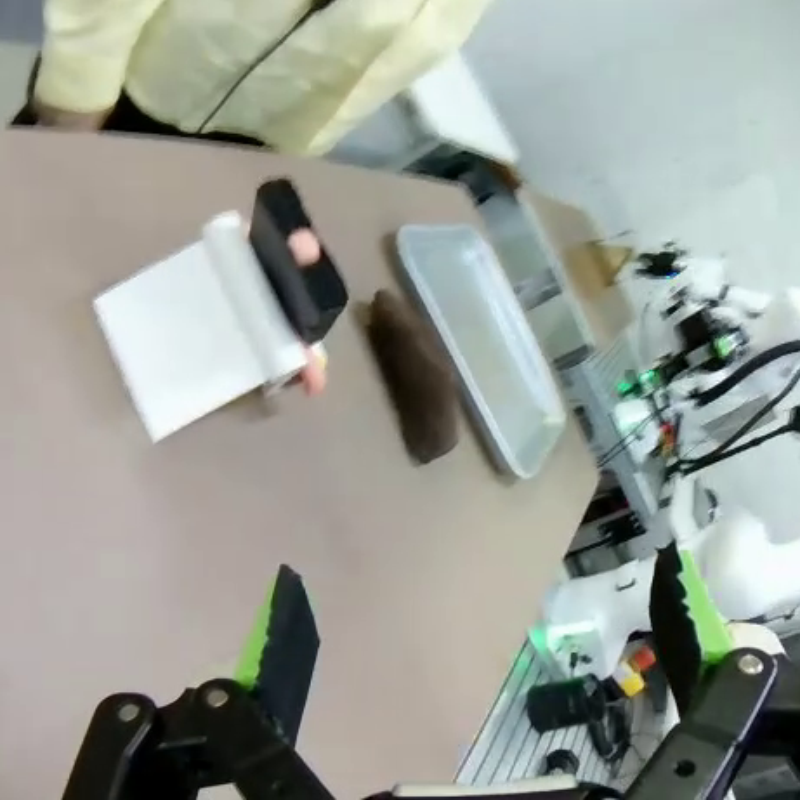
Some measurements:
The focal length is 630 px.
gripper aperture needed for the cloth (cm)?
The cloth: about 6.4 cm.

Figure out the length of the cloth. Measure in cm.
18.1 cm or so.

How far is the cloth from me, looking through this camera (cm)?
Looks like 62.3 cm.

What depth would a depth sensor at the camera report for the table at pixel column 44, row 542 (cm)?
It's about 27.5 cm away.

